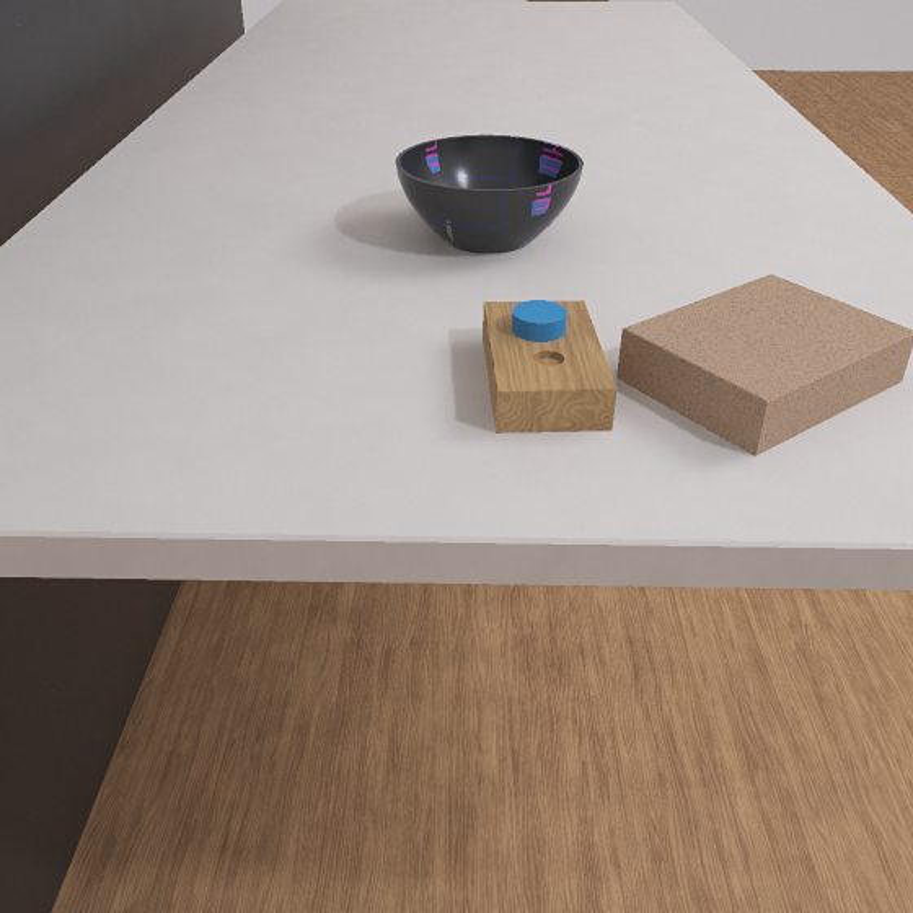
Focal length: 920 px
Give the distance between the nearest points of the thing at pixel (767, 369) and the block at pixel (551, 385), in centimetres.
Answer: 1.3
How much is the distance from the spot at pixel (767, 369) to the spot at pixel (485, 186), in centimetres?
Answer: 37.2
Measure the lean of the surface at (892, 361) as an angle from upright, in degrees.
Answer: 0
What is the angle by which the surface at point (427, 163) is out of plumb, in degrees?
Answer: 20
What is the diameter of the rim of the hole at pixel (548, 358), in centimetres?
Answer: 1.8
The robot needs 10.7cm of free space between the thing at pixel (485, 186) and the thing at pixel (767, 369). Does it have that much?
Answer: Yes
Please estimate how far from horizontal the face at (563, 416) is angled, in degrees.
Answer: 90
